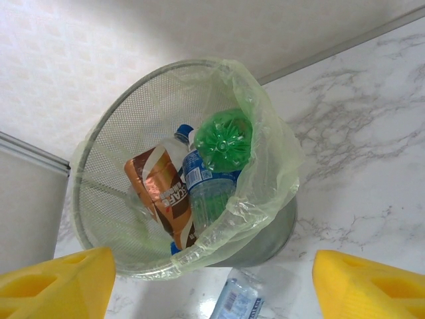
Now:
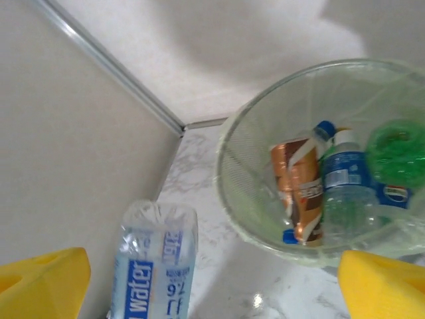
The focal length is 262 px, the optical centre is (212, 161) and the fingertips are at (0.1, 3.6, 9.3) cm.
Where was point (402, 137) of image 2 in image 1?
[216, 125]
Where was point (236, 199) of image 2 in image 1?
[104, 231]
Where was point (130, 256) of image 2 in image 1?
out of view
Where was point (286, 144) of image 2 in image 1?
[134, 158]
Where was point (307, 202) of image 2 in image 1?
[172, 210]
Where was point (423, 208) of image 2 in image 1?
[242, 187]
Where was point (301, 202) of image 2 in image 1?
[166, 212]
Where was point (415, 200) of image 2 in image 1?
[238, 181]
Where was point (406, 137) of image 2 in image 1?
[219, 124]
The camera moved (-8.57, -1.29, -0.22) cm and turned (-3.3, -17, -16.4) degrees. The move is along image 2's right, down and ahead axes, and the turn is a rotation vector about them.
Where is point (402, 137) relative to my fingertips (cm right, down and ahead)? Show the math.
In image 1: (216, 125)
Lens distortion: small
Corrected for the turn = (216, 125) rotated by (3.3, 17, 16.4) degrees = (309, 121)
Disparity in x = 309 - 402 = -93 px
Pixels from centre = 309 - 212 = 97 px
Depth = (focal length * move right - pixels from centre * move ahead) / disparity = (262 * (-8.57) - 97 * (-0.22)) / (-93) = (-2245.34 - (-21.34)) / (-93) = -2224 / (-93) = 23.9 cm
Right of the camera ≈ 17.5 cm
Down from the camera ≈ -2.3 cm
Offset = (right, down, depth) - fingertips = (17.5, -2.3, 23.9) - (0.1, 3.6, 9.3) = (17.4, -5.9, 14.6) cm
Between the fingers? no
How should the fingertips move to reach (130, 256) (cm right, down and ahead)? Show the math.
In image 1: out of view, so can't triangulate
Estimated depth ≈ 16.9 cm
Right of the camera = (x - centre x) * depth / focal length = (130 - 212) * 16.9 / 262 = -5.3 cm
Down from the camera = (y - centre y) * depth / focal length = (256 - 161) * 16.9 / 262 = 6.1 cm
Offset = (right, down, depth) - fingertips = (-5.3, 6.1, 16.9) - (0.1, 3.6, 9.3) = (-5.4, 2.5, 7.6) cm
Between the fingers? no
